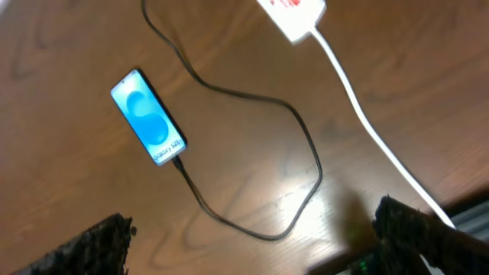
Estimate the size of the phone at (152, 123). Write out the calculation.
True span: about 15.7 cm
Edges: (124, 79), (174, 157)
Apparent span = sqrt((174 - 124)^2 + (157 - 79)^2) = 93 px
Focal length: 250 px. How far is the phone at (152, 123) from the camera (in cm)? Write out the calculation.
Depth = focal length * true span / apparent span = 250 * 15.7 / 93 = 42.2 cm
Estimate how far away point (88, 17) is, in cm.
42.3
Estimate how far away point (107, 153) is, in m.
0.466
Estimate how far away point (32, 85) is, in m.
0.477
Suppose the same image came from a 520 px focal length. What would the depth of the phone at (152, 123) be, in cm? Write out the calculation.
Depth = focal length * true span / apparent span = 520 * 15.7 / 93 = 87.8 cm
